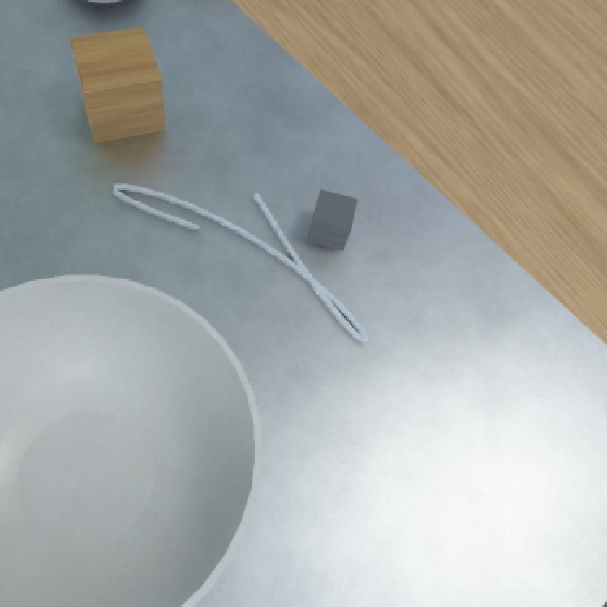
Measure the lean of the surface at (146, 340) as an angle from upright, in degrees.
32 deg

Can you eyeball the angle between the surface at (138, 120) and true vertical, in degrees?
0 deg

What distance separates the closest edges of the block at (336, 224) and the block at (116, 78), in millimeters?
110 millimeters

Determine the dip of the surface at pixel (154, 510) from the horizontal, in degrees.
12 deg

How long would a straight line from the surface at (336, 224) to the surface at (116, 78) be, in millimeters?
153 millimeters

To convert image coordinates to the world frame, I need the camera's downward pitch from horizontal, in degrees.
62 deg

